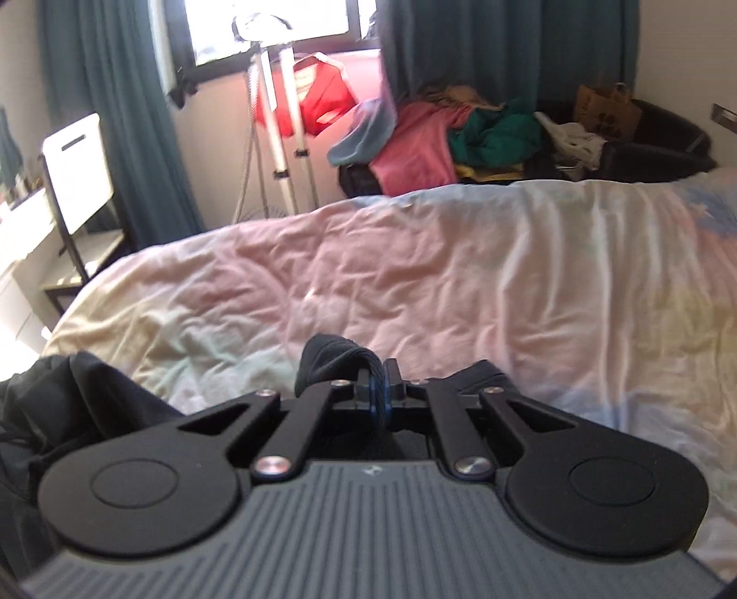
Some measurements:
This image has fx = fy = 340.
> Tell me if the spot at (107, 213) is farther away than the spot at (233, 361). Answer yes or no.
Yes
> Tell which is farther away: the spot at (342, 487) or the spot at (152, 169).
The spot at (152, 169)
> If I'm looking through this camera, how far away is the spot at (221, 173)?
1.47 metres
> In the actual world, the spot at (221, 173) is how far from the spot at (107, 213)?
0.68 metres
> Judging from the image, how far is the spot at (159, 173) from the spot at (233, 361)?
1.46 metres
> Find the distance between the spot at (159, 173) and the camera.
1.34 metres
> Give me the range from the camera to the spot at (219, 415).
0.08 metres
